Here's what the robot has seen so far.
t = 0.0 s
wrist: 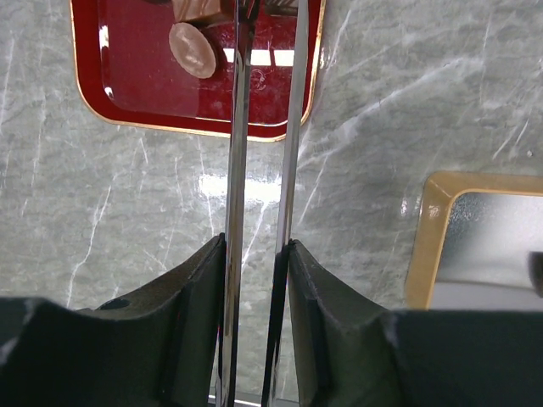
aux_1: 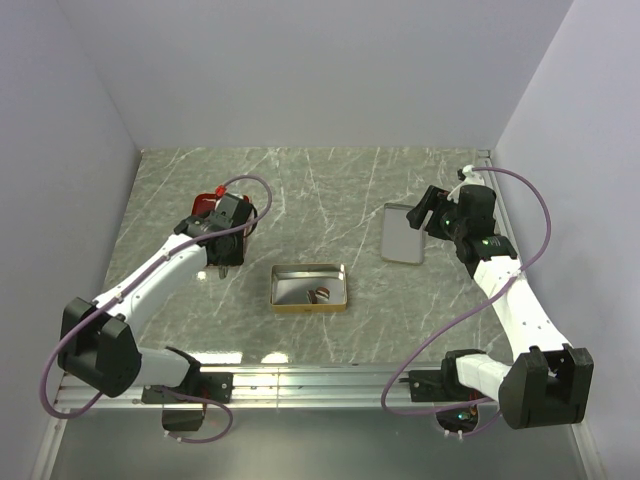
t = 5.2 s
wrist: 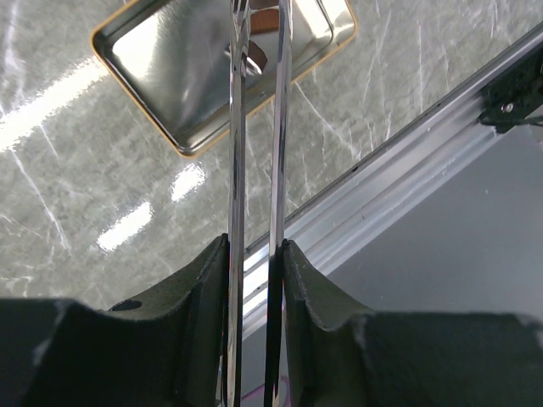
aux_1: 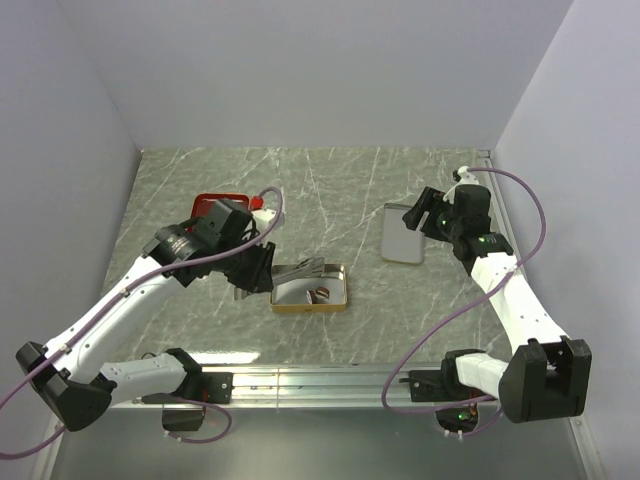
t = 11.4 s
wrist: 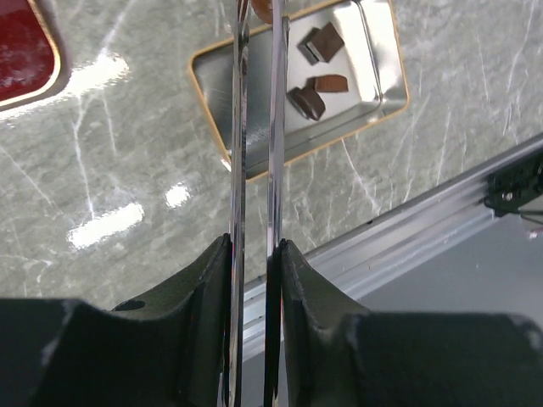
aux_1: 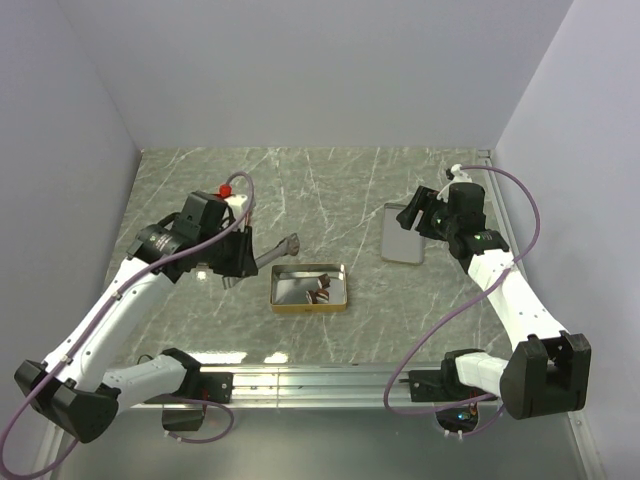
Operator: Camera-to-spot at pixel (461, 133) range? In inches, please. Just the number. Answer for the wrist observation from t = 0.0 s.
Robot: 8.8
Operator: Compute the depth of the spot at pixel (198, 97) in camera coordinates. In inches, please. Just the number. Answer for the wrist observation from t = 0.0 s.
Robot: 9.5
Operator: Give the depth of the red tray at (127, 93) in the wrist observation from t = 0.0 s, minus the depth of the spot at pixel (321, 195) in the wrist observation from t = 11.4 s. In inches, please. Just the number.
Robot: -5.3
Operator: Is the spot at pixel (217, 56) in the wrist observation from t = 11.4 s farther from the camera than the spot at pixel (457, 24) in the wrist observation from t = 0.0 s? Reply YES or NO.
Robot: YES
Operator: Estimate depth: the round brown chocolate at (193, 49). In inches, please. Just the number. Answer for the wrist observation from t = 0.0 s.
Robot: 8.4
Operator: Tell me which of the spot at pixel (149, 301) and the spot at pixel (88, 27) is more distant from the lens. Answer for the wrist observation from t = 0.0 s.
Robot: spot at pixel (88, 27)
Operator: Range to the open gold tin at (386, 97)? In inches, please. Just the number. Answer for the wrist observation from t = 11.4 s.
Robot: 14.3
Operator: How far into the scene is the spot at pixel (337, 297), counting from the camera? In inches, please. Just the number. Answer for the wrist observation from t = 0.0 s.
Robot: 3.3
